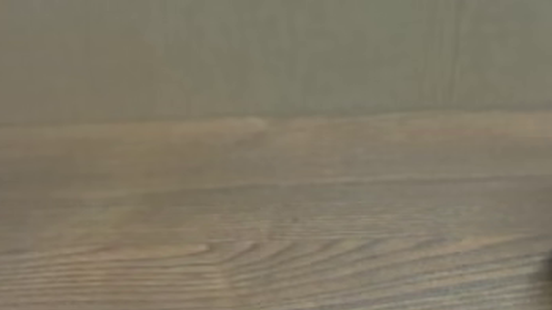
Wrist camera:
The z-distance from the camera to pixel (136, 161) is 21.0 inches.
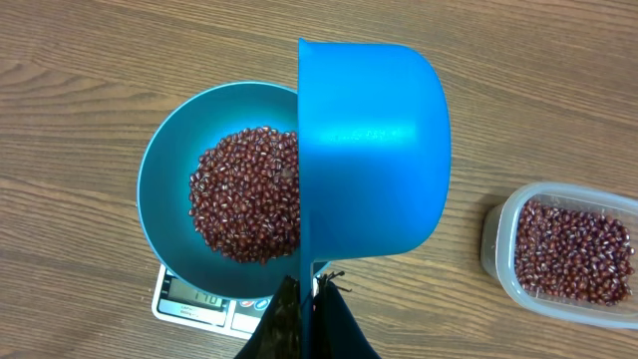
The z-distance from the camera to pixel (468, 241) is 13.8 inches.
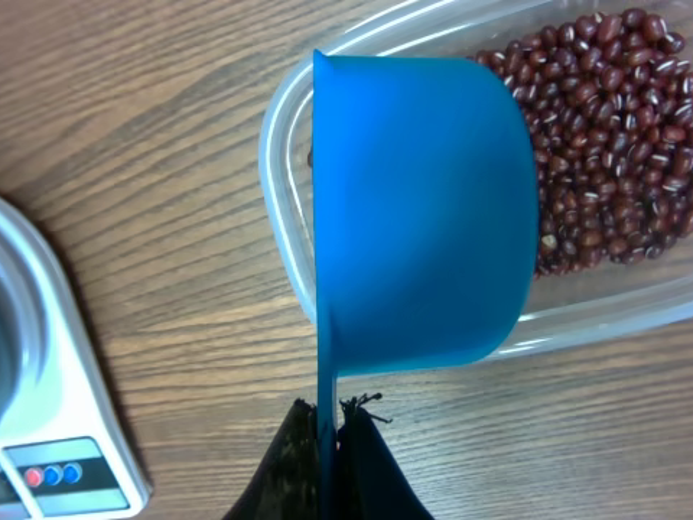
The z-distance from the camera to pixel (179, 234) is 9.7 inches.
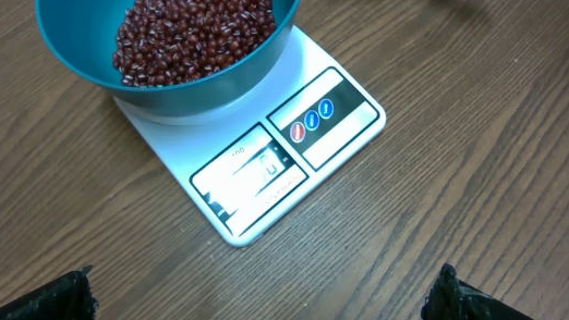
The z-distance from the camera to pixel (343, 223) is 10.1 inches.
